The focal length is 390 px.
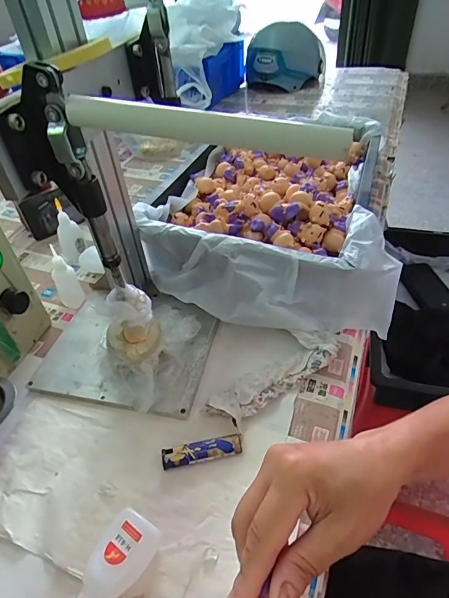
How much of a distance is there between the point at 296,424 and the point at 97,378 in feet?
0.780

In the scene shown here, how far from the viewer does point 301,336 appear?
1.555 feet

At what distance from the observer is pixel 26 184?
295 mm

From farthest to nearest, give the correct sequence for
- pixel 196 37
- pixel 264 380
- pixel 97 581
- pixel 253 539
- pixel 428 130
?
pixel 428 130 → pixel 196 37 → pixel 264 380 → pixel 97 581 → pixel 253 539

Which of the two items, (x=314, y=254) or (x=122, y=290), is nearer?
(x=122, y=290)

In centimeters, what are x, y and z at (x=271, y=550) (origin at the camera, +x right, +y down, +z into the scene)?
(2.7, 14.6, 22.4)

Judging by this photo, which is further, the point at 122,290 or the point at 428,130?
the point at 428,130

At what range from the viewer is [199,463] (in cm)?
38.6

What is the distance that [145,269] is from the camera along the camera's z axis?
560 millimetres

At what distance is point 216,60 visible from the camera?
1.042 meters

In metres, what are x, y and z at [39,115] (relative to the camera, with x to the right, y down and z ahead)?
(-0.134, -0.133, 0.280)

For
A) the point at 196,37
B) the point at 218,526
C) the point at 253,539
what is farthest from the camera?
the point at 196,37

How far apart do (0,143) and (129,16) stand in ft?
0.839

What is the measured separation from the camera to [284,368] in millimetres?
453

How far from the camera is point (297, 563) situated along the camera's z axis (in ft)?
0.738

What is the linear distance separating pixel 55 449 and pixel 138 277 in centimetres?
23.8

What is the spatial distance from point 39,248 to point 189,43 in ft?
1.936

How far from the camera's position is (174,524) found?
13.88 inches

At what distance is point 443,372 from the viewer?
67.8cm

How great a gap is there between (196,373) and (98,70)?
33.9 centimetres

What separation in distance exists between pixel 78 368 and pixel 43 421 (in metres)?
0.069

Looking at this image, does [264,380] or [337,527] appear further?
[264,380]

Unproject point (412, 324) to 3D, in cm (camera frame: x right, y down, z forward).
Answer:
(35.4, 4.8, 72.5)
